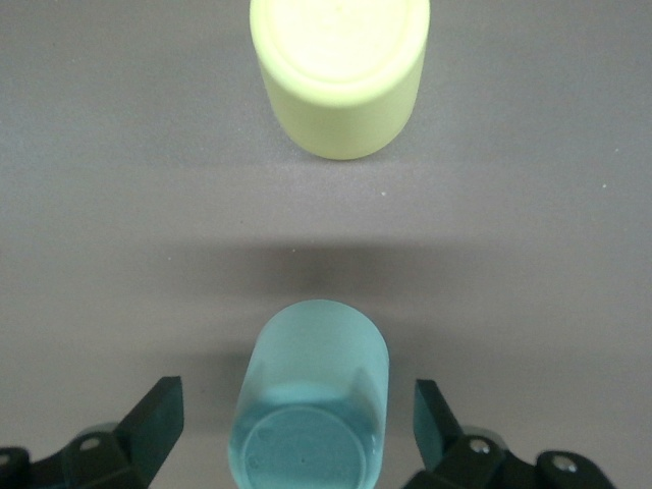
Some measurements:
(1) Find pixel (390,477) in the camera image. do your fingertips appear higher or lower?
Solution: The fingertips are higher in the camera image.
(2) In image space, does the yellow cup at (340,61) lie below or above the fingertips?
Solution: In the 2D image, the yellow cup at (340,61) is above the fingertips.
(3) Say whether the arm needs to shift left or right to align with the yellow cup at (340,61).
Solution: Looks like right.
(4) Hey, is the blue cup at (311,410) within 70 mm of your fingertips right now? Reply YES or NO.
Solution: YES
